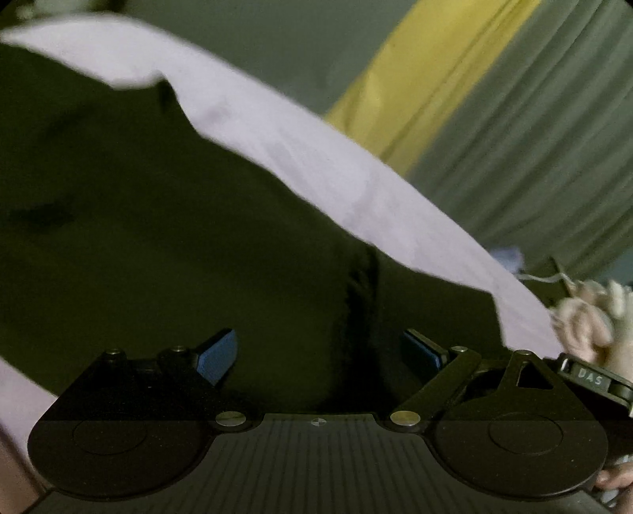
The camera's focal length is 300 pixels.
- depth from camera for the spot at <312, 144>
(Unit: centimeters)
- Roughly 40.2cm.
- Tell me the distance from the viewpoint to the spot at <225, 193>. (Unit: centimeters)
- Roughly 21.2cm.
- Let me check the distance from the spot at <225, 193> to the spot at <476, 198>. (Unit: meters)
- Roughly 1.108m.
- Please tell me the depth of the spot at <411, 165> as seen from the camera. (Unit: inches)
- Roughly 41.0in.
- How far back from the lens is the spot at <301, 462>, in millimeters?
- Roughly 47mm.
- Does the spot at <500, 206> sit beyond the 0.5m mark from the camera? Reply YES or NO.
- YES.
